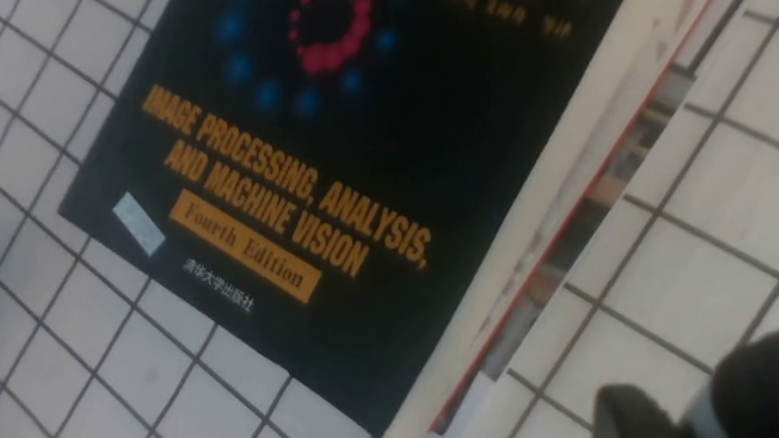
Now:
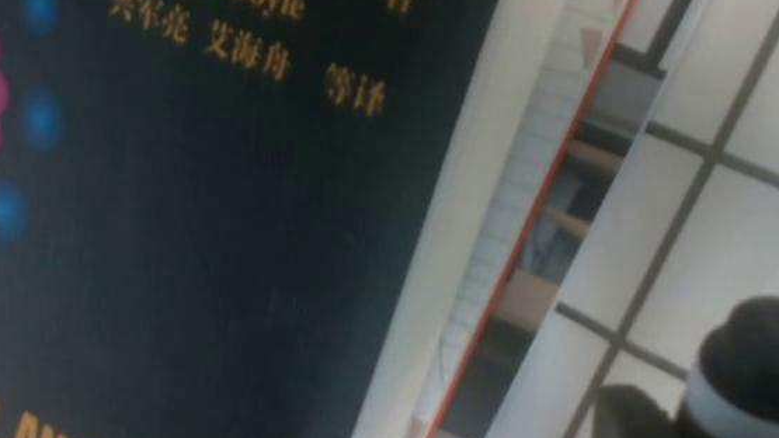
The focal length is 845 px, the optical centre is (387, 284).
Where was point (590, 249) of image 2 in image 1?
[647, 164]
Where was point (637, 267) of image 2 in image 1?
[671, 174]
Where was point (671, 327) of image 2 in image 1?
[686, 207]
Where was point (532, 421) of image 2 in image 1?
[600, 260]
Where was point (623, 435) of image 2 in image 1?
on the gripper
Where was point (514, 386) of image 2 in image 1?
[593, 237]
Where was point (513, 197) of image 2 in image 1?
[614, 113]
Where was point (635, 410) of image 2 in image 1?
on the gripper
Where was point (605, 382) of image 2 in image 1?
[646, 236]
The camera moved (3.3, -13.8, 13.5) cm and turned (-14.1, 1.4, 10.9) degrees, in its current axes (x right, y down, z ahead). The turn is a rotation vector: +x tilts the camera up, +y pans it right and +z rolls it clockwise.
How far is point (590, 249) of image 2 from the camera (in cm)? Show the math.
Same point in image 1: (647, 164)
Lens distortion: small
Corrected for the turn = (647, 164) rotated by (14.1, -1.4, -10.9) degrees = (594, -108)
Disparity in y = -108 − 249 = -357 px
Pixels from centre = -108 − 284 = -392 px
Depth = (focal length × move down − pixels from centre × move ahead) ÷ disparity = (845 × (-13.8) − (-392) × 13.5) ÷ (-357) = (-11661 − (-5292)) ÷ (-357) = -6369 ÷ (-357) = 17.8 cm
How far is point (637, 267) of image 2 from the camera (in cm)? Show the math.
Same point in image 1: (671, 174)
Lens distortion: small
Corrected for the turn = (671, 174) rotated by (14.1, -1.4, -10.9) degrees = (620, -101)
Disparity in y = -101 − 267 = -368 px
Pixels from centre = -101 − 284 = -385 px
Depth = (focal length × move down − pixels from centre × move ahead) ÷ disparity = (845 × (-13.8) − (-385) × 13.5) ÷ (-368) = (-11661 − (-5197.5)) ÷ (-368) = -6463.5 ÷ (-368) = 17.6 cm
